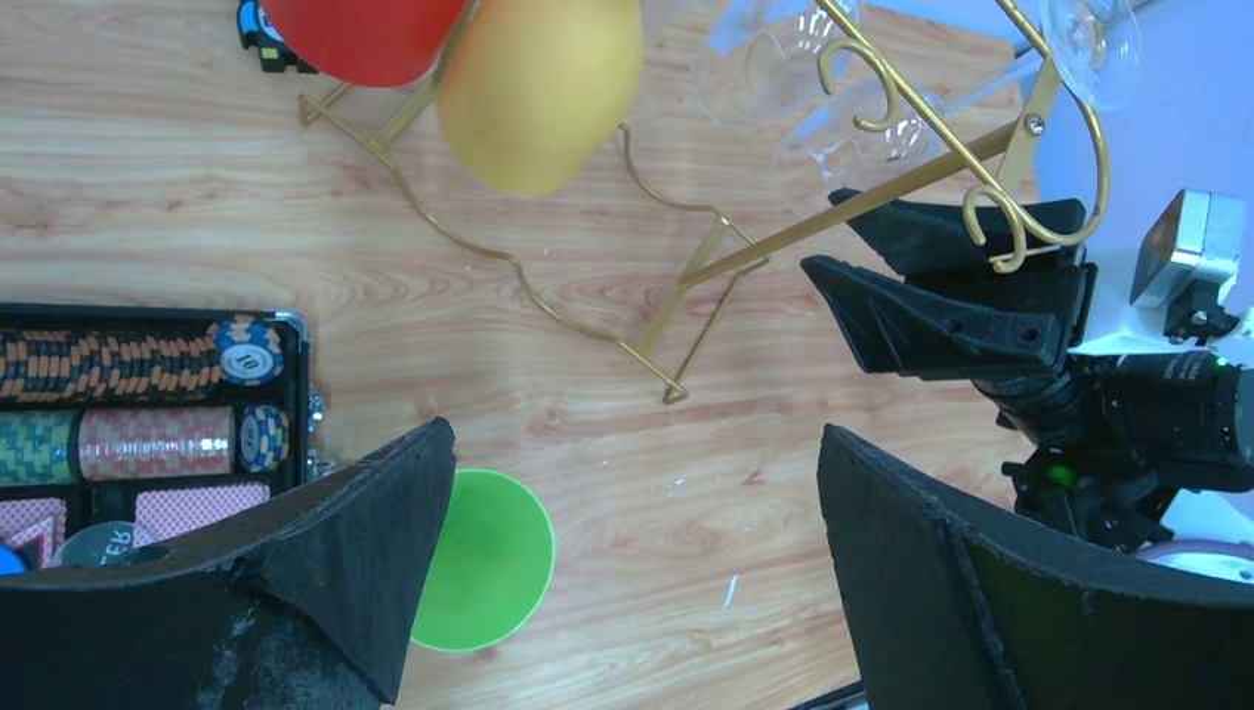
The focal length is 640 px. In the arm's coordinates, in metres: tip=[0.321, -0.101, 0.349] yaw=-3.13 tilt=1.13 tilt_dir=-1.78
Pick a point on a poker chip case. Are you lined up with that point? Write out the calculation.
Poker chip case: pixel (163, 403)
Where the gripper would land if lowered straight down: (428, 465)
Error right in the image ≈ -0.154 m
Error up in the image ≈ 0.031 m
Image right, in the arm's axes = (cos(yaw), sin(yaw)) = (cos(-3.13), sin(-3.13)) = (-1.000, -0.012)
Image up, in the arm's axes = (-sin(yaw), cos(yaw)) = (0.012, -1.000)
Move = error right × image right + error up × image up = -0.154 × (-1.000, -0.012) + 0.031 × (0.012, -1.000) = (0.154, -0.029) m
Target = tip + move = (0.321, -0.101) + (0.154, -0.029) = (0.475, -0.130) m
Length of the move = √(0.154² + (-0.029)²) = 0.157 m
Lined up (within 0.02 m)? 0.157 ≥ 0.02, so no
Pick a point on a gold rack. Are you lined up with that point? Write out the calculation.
Gold rack: pixel (1007, 141)
Where the gripper would land if lowered straight down: (428, 465)
Error right in the image ≈ 0.175 m
Error up in the image ≈ 0.128 m
Image right, in the arm's axes = (cos(yaw), sin(yaw)) = (cos(-3.13), sin(-3.13)) = (-1.000, -0.012)
Image up, in the arm's axes = (-sin(yaw), cos(yaw)) = (0.012, -1.000)
Move = error right × image right + error up × image up = 0.175 × (-1.000, -0.012) + 0.128 × (0.012, -1.000) = (-0.173, -0.130) m
Target = tip + move = (0.321, -0.101) + (-0.173, -0.130) = (0.148, -0.231) m
Length of the move = √((-0.173)² + (-0.130)²) = 0.216 m
Lined up (within 0.02 m)? 0.216 ≥ 0.02, so no
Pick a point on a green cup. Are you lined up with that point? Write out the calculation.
Green cup: pixel (490, 576)
Where the gripper would land if lowered straight down: (428, 465)
Error right in the image ≈ 0.018 m
Error up in the image ≈ -0.059 m
Image right, in the arm's axes = (cos(yaw), sin(yaw)) = (cos(-3.13), sin(-3.13)) = (-1.000, -0.012)
Image up, in the arm's axes = (-sin(yaw), cos(yaw)) = (0.012, -1.000)
Move = error right × image right + error up × image up = 0.018 × (-1.000, -0.012) + (-0.059) × (0.012, -1.000) = (-0.019, 0.059) m
Target = tip + move = (0.321, -0.101) + (-0.019, 0.059) = (0.302, -0.042) m
Length of the move = √((-0.019)² + 0.059²) = 0.062 m
Lined up (within 0.02 m)? 0.062 ≥ 0.02, so no
